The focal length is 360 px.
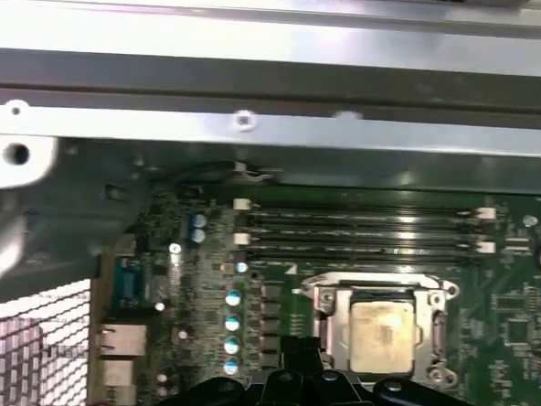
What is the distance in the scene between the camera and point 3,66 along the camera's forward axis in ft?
0.26

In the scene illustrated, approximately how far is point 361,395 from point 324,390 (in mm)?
11

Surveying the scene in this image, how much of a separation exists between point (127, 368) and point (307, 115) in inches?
7.03

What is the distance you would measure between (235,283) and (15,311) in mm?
119

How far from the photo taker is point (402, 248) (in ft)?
0.75

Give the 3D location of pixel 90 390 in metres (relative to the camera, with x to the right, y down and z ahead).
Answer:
(-0.094, 0.098, 0.186)

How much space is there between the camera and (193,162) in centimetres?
17.1

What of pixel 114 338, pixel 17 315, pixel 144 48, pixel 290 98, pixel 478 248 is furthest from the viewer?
pixel 144 48

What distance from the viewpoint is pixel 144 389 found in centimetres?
21.6

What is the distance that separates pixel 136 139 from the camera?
8.1 cm

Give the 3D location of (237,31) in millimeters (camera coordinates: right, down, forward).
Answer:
(-24, -123, 262)

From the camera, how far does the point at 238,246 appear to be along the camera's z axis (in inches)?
8.80

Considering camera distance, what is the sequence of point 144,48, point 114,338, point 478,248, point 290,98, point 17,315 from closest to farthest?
point 290,98 < point 17,315 < point 114,338 < point 478,248 < point 144,48

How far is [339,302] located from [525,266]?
126mm

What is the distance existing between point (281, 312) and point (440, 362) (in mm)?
104

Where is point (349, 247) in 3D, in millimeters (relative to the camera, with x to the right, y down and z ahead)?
(50, 28, 227)

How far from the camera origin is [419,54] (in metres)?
0.27

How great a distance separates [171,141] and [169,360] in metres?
0.18

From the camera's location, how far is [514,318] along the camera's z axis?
22.9 centimetres

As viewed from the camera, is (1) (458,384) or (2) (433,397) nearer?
(2) (433,397)

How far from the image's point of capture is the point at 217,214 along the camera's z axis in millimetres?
228

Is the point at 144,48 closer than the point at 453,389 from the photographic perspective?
No

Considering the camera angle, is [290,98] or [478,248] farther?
[478,248]
